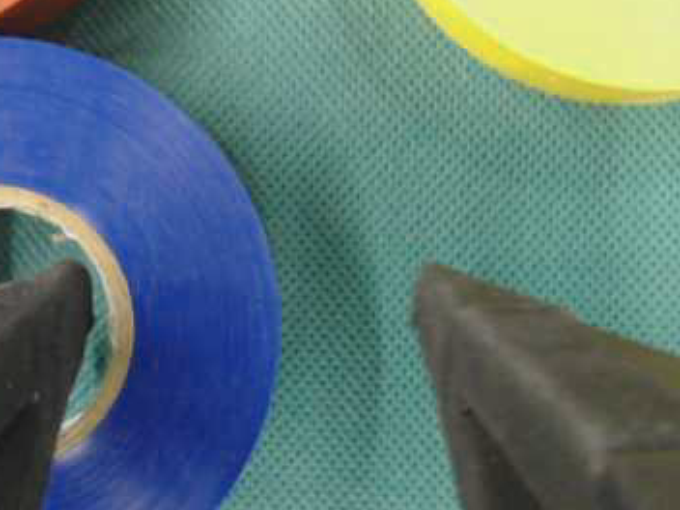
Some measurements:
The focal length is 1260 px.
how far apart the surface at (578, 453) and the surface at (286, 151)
85 mm
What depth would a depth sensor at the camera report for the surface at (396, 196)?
179 mm
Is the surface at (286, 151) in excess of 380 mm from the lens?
no
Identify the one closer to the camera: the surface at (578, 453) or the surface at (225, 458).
the surface at (578, 453)
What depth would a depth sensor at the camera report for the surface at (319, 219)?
179 mm
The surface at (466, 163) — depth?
179 mm
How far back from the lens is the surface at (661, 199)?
180 mm
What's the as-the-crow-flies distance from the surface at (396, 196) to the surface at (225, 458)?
45 mm
